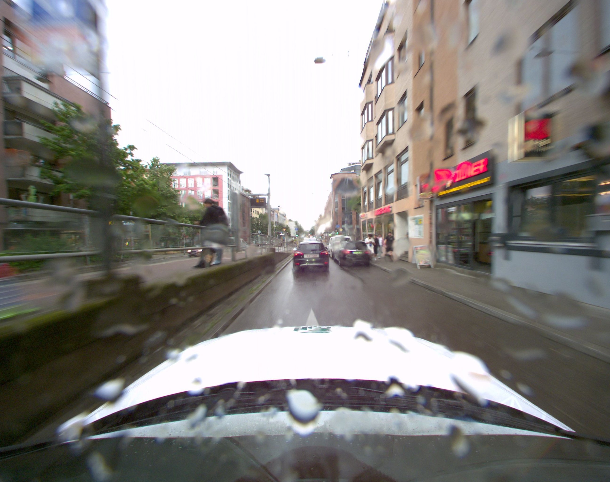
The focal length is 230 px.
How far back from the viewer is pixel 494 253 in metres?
6.84

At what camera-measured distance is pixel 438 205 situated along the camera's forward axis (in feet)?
32.4

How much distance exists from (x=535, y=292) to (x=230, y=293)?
750cm

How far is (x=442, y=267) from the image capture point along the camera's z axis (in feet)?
31.4

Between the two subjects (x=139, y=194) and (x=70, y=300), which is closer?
(x=70, y=300)

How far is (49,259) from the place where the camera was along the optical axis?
1.98 metres

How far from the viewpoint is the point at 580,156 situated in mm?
4000

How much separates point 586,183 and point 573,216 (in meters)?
0.71

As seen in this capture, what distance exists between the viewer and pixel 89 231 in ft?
7.89

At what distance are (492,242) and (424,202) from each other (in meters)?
4.57

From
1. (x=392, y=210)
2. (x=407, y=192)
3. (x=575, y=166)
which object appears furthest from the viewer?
(x=392, y=210)

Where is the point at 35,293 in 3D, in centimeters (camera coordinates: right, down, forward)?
(-241, 47, 201)

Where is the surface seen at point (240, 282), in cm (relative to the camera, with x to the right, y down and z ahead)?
(-205, 126, 677)

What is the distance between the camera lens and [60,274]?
2.11 m

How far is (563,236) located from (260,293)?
7.39m

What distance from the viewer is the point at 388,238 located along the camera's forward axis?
46.7ft

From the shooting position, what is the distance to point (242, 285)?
716 centimetres

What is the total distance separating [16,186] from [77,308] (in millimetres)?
24422

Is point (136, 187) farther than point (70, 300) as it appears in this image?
Yes

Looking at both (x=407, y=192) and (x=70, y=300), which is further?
(x=407, y=192)

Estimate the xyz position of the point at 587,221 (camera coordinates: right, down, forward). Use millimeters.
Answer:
(5309, -341, 4352)

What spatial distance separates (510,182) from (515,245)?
168cm

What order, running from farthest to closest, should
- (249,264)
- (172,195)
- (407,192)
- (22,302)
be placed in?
(172,195) > (407,192) > (249,264) > (22,302)
